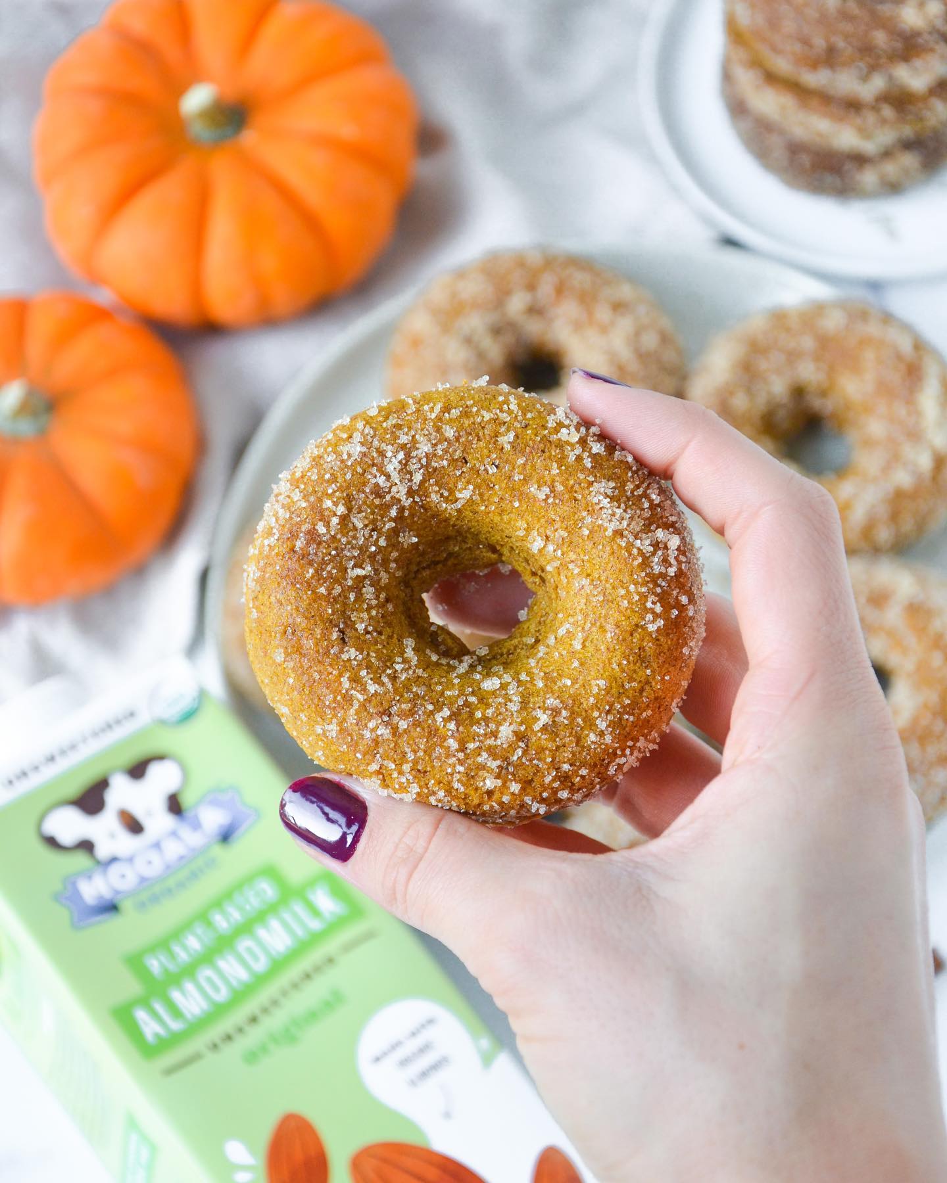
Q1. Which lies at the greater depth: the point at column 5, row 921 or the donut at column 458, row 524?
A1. the point at column 5, row 921

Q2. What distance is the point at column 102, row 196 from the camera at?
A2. 43.1 centimeters

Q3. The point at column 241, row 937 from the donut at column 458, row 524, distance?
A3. 12.0 centimeters

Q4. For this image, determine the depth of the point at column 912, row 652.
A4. 40.6 centimeters

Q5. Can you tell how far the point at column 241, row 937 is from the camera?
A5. 36.0 centimeters

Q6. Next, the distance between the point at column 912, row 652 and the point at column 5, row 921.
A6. 22.3 centimeters

